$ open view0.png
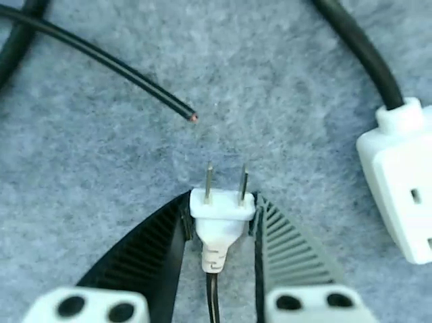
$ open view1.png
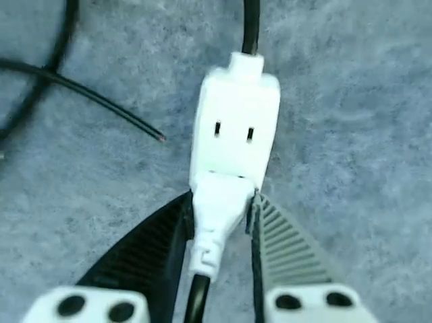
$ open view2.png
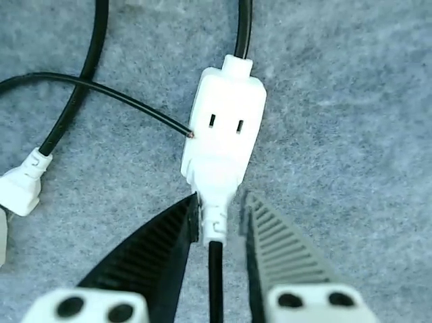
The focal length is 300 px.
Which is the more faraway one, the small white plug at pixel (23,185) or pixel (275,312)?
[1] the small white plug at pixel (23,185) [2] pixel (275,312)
[1] the small white plug at pixel (23,185)
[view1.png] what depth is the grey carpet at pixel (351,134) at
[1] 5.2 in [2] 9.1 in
[1] 5.2 in
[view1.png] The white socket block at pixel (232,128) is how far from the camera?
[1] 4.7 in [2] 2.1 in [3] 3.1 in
[1] 4.7 in
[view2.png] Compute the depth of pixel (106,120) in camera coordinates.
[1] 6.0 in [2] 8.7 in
[1] 6.0 in
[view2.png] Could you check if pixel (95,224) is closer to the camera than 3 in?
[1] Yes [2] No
[2] No
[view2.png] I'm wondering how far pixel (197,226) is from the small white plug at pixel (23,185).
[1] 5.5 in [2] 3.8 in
[2] 3.8 in
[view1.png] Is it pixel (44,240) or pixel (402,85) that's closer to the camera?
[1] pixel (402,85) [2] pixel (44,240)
[1] pixel (402,85)
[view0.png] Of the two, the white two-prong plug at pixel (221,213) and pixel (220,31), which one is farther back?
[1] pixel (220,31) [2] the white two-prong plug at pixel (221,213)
[2] the white two-prong plug at pixel (221,213)
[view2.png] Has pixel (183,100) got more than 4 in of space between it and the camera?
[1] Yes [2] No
[1] Yes
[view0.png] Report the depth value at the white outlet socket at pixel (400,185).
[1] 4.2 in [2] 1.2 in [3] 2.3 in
[1] 4.2 in
